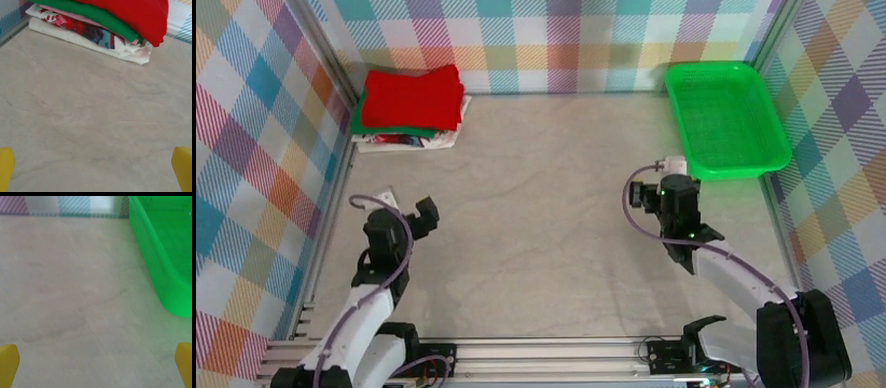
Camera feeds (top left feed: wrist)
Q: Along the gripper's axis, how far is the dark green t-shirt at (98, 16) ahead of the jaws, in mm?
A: approx. 272 millimetres
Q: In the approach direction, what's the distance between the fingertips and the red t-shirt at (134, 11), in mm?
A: approx. 261 millimetres
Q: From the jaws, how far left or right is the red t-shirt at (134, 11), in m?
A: right by 0.079 metres
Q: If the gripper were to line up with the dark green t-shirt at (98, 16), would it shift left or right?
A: right
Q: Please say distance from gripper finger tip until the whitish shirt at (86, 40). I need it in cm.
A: approx. 28.4 centimetres
